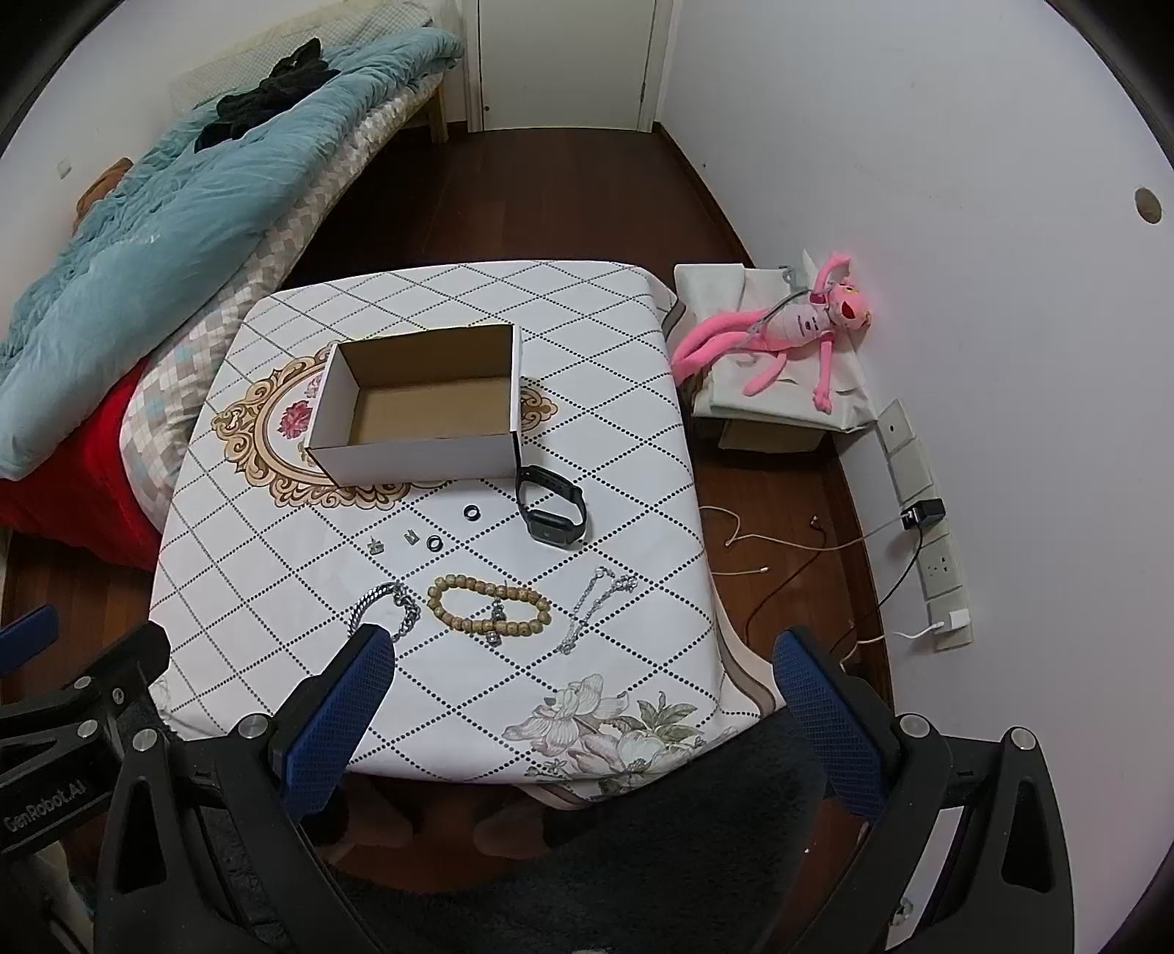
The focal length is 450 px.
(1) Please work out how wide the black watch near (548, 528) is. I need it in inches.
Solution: 2.3 inches
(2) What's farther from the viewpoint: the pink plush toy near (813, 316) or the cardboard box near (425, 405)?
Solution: the pink plush toy
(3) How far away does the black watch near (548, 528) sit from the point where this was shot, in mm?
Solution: 348 millimetres
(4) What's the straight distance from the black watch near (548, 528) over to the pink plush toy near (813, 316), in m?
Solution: 0.713 metres
